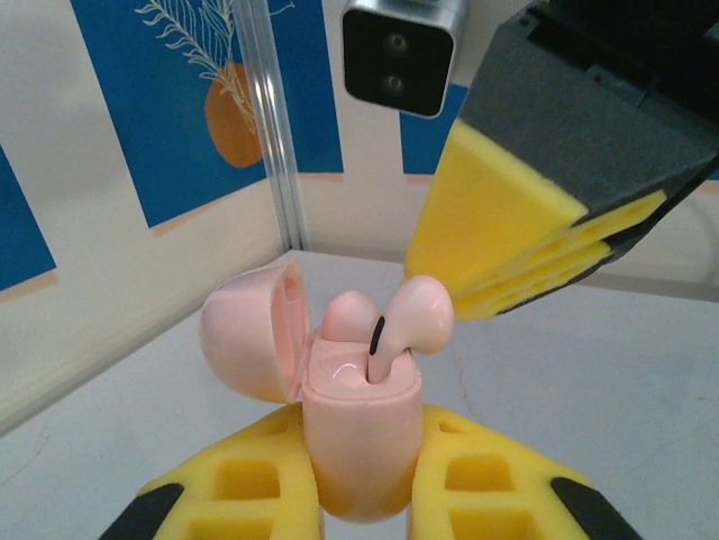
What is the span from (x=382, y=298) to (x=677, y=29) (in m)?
0.510

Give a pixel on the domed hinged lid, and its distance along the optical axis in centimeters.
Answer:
(253, 338), 6.9 centimeters

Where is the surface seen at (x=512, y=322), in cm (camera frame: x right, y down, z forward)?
(17.9, 6.2, 51.8)

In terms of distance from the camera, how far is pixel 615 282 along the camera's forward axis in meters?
0.606

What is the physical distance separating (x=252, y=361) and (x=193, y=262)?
639mm

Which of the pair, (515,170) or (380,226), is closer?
(515,170)

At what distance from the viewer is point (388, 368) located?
0.076m

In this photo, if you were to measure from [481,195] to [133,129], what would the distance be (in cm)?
58.6

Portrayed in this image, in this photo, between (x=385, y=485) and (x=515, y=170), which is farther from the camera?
(x=515, y=170)

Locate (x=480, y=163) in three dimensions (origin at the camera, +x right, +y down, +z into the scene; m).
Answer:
(0.026, -0.023, 0.095)

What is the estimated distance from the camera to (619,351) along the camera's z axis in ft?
1.467

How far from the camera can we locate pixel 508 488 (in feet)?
0.208

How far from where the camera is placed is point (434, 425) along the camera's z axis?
77mm

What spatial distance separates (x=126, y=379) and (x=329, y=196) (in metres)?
0.436

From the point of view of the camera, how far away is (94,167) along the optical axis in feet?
1.723

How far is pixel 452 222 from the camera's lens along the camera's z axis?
0.101m

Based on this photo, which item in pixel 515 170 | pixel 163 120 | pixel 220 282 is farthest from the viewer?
pixel 220 282

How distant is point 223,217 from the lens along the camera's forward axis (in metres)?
0.708
